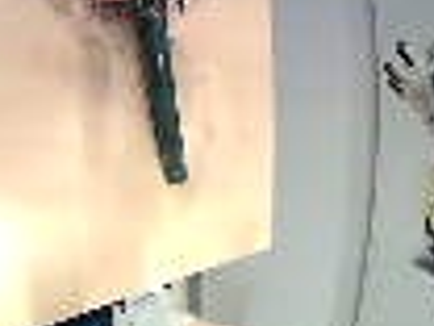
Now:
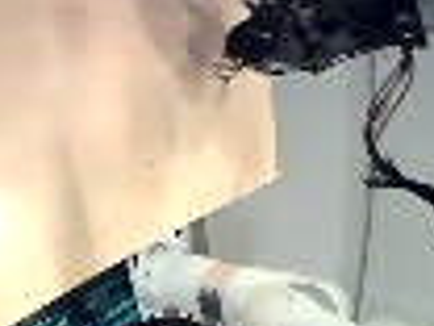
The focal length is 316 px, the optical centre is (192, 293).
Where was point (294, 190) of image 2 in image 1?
[289, 260]
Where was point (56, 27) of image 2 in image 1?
[81, 80]
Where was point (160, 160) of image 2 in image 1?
[159, 217]
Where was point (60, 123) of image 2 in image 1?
[71, 169]
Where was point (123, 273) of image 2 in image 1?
[107, 317]
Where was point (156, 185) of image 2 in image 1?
[151, 240]
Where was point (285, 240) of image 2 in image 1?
[276, 308]
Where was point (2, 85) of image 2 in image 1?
[24, 126]
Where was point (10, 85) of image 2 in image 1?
[31, 127]
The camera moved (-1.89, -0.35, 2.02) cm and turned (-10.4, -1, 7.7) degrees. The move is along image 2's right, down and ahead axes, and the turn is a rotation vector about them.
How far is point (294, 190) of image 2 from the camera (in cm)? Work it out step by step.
Match in image 1: (289, 260)
Lens distortion: too large to triangulate
Depth ≈ 117.1 cm
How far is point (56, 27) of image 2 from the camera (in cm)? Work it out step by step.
Match in image 1: (81, 80)
Lens distortion: too large to triangulate
Depth ≈ 26.7 cm
